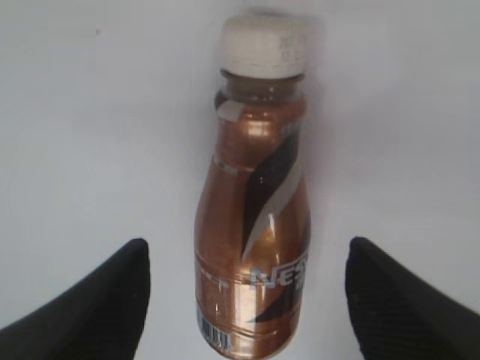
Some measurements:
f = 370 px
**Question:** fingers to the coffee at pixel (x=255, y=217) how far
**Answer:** Measured from the fingertips, the coffee at pixel (x=255, y=217) is 3.5 cm away.

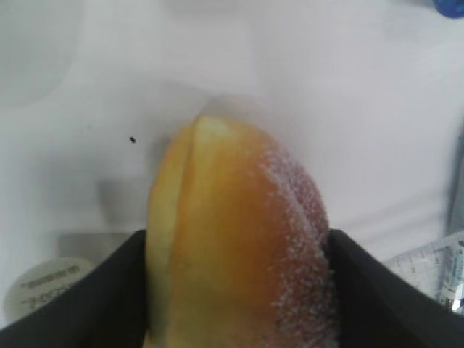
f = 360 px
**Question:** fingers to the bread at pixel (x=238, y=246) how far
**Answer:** Measured from the fingertips, the bread at pixel (x=238, y=246) is 3.9 cm away.

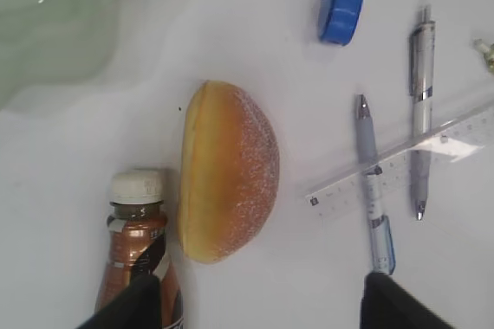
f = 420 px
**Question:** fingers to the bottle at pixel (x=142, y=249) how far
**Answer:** Measured from the fingertips, the bottle at pixel (x=142, y=249) is 16.0 cm away.

